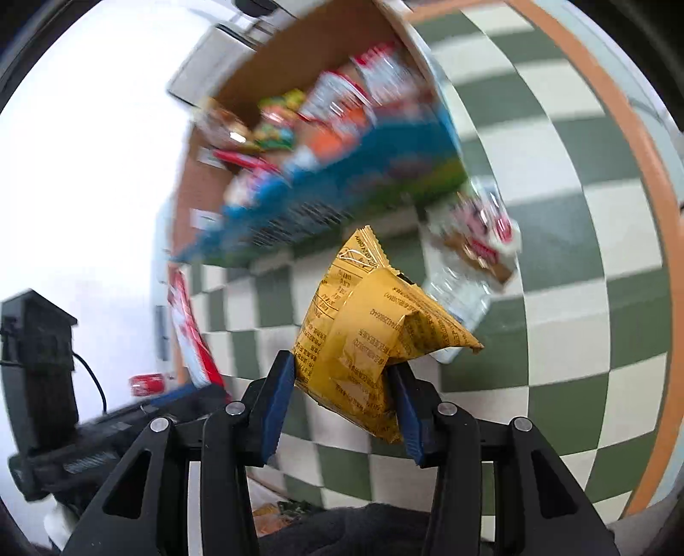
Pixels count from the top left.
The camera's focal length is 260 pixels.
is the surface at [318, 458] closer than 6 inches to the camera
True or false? False
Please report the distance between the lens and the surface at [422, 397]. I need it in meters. That's 0.078 meters.
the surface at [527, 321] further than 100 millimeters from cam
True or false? True
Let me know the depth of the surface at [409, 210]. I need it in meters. Looks like 0.256 meters.
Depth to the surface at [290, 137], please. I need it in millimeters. Depth: 332 millimeters.
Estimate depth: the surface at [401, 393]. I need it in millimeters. It's 84 millimeters away.
